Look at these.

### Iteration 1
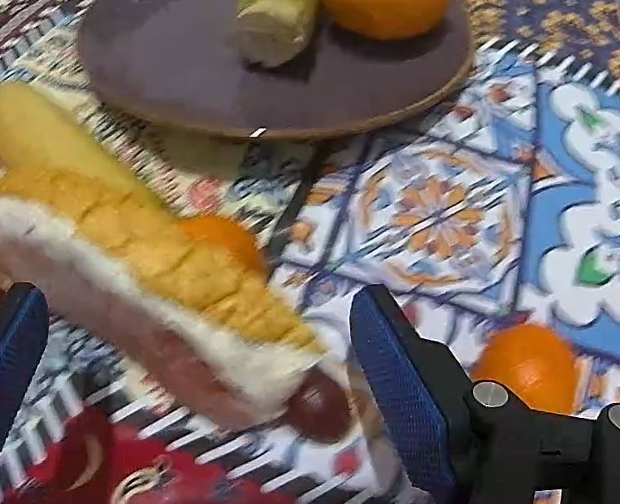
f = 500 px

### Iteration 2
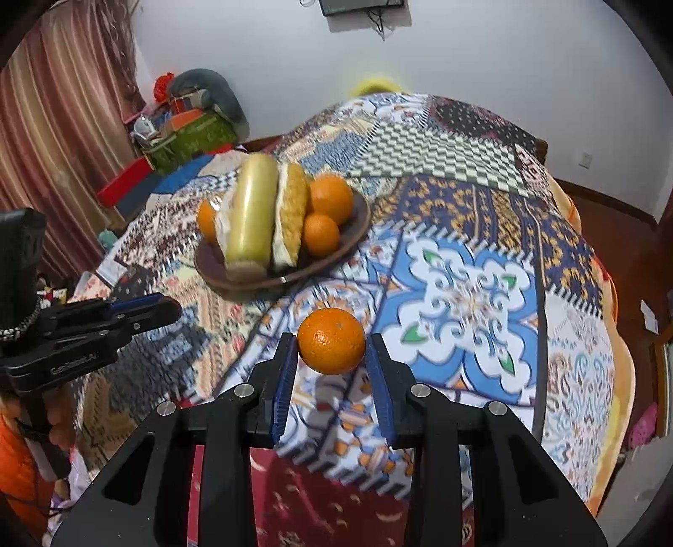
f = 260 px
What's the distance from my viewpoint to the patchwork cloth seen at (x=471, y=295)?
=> Looks like 17.5 cm.
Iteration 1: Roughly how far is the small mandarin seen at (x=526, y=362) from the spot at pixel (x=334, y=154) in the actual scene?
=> My estimate is 10.5 cm.
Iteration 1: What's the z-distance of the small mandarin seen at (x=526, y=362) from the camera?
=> It's roughly 12.6 cm from the lens.
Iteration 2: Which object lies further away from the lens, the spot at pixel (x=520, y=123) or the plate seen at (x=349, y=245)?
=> My answer is the spot at pixel (x=520, y=123).
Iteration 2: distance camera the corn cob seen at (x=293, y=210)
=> About 20.1 cm.
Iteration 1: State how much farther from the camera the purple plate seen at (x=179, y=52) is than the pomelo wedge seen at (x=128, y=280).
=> Something like 10.9 cm.
